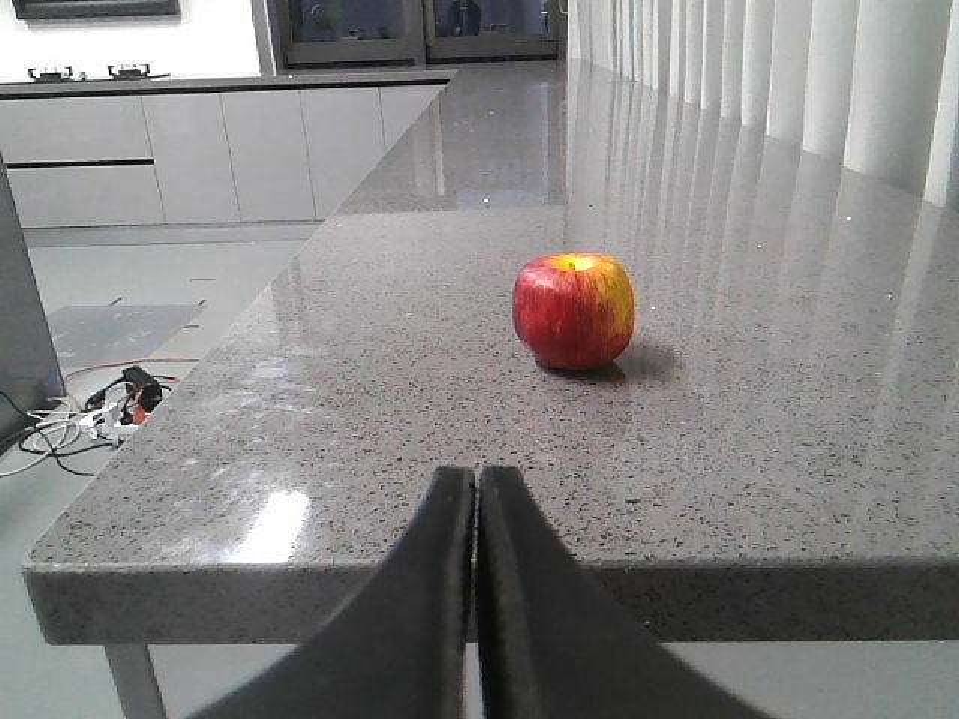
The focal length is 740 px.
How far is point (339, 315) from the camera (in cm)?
55.0
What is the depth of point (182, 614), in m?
0.296
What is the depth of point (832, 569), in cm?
28.0
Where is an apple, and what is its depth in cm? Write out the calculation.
Location: (574, 303)
Edges: (514, 311), (634, 311)
Size in pixels = 634 − 514 = 120 px
True size ≈ 6.9 cm
Depth = focal length × true size / size in pixels = 740 × 6.9 / 120 = 42.5 cm
